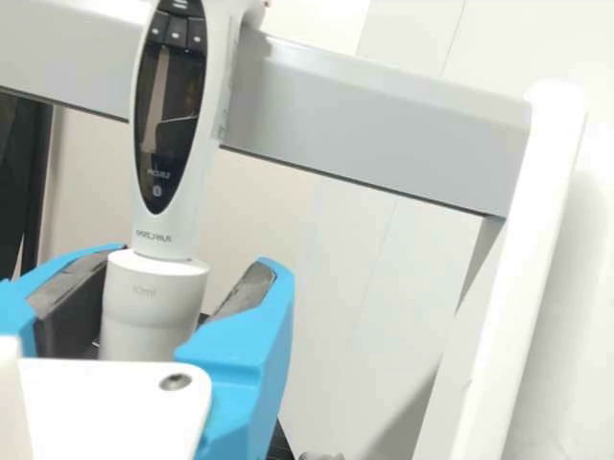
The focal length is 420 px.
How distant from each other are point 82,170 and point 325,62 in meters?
0.911

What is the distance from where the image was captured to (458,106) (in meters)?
0.174

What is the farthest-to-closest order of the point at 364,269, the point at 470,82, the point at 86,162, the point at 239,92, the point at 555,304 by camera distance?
the point at 86,162 > the point at 364,269 > the point at 470,82 > the point at 555,304 > the point at 239,92

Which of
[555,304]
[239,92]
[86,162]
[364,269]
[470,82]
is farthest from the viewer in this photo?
[86,162]

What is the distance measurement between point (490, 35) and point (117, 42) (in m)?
0.218

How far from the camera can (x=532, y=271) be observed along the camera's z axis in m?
0.170

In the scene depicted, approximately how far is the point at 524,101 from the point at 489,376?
0.378 feet

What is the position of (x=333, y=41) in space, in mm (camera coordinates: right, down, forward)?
(45, -378, 843)

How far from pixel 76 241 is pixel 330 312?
806 mm

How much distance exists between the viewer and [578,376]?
0.637 feet

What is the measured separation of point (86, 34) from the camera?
175 millimetres

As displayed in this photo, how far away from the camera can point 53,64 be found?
0.582 feet

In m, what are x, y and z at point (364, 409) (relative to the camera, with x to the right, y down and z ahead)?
(0.040, 0.136, 0.317)

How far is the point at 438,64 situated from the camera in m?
0.309

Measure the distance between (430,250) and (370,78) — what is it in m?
0.142

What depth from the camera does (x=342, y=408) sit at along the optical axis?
0.344 metres

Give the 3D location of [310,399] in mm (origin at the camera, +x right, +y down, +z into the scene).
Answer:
(0, 160, 394)

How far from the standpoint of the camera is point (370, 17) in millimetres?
415

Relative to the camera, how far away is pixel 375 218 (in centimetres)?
34.7

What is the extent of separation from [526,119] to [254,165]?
79.3 centimetres

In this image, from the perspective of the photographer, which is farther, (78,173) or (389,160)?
(78,173)

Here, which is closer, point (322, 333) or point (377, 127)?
point (377, 127)

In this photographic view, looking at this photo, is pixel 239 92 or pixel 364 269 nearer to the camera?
pixel 239 92
